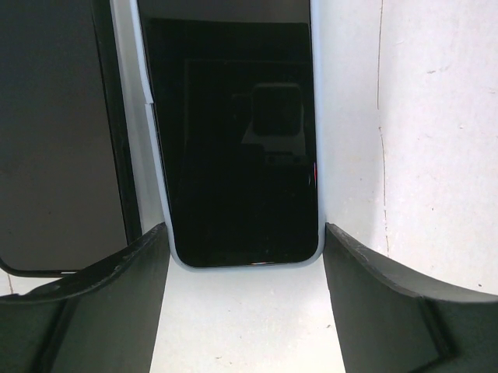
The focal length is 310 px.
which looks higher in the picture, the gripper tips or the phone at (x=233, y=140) The phone at (x=233, y=140) is higher in the picture.
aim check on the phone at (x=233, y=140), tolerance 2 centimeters no
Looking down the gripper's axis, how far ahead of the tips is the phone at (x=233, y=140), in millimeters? 18 millimeters ahead.
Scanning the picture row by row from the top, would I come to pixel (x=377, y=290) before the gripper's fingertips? No.
